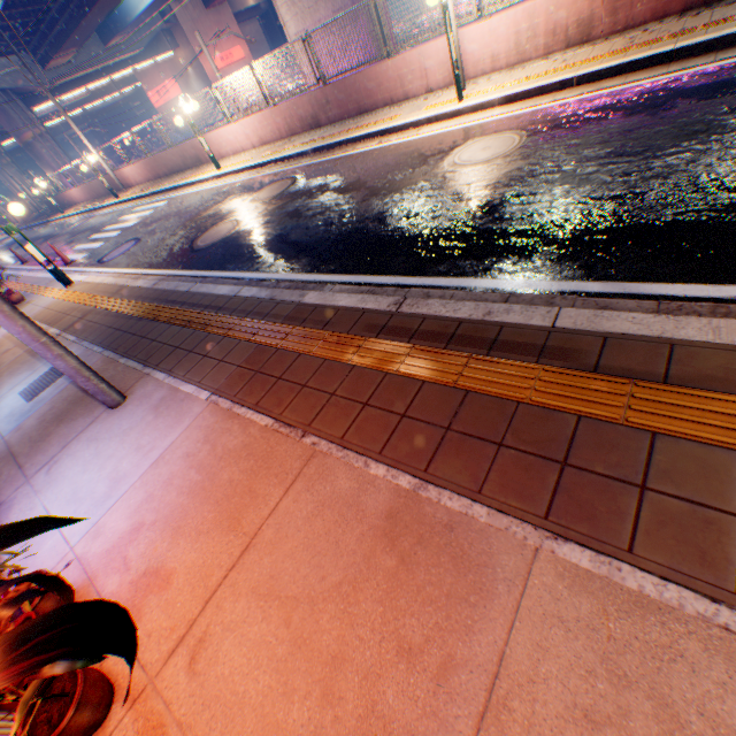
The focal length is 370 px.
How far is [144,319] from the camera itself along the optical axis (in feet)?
19.2

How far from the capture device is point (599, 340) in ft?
8.00

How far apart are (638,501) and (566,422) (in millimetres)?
522

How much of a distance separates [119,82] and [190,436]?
60.0 m

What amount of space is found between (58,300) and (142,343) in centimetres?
577

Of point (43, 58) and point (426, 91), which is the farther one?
point (43, 58)

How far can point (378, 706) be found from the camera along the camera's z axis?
5.12 feet

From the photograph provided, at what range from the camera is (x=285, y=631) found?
1.90 m

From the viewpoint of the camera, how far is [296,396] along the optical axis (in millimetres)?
3172

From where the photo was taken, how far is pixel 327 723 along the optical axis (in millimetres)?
1582

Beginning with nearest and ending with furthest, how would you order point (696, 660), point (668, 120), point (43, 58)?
point (696, 660) < point (668, 120) < point (43, 58)

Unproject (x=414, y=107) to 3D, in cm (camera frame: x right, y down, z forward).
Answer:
(119, -668, 944)

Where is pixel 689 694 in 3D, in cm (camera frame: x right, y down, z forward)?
(112, 114, 128)

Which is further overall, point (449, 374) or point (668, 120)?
point (668, 120)

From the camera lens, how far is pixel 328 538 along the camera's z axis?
85.2 inches

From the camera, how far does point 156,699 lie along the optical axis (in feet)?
6.22

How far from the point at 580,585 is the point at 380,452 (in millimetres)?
1259

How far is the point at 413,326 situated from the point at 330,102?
11380mm

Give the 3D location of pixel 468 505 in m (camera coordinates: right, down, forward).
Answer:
(0.55, 0.75, 2.00)

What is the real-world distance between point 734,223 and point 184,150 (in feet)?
65.2

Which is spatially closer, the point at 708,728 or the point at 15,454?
the point at 708,728

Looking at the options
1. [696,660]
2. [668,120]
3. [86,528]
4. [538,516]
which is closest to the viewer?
[696,660]

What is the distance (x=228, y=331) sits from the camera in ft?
14.7
